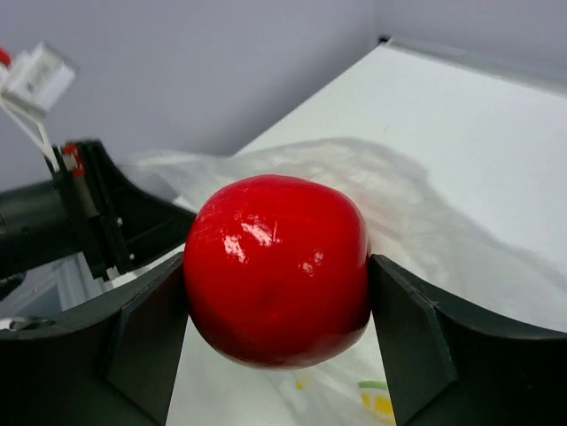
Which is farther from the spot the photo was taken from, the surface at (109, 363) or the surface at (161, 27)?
The surface at (161, 27).
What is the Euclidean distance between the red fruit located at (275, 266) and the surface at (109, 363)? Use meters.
Roughly 0.050 metres.
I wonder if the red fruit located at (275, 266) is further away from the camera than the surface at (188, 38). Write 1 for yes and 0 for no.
0
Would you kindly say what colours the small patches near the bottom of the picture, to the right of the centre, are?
The small patches there are yellow and green.
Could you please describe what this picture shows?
A shiny, round red object that looks like a fruit is held between two black gripper fingers, with crumpled translucent plastic, a white surface and part of a black device behind it.
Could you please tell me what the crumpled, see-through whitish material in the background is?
A sheet or bag of thin plastic
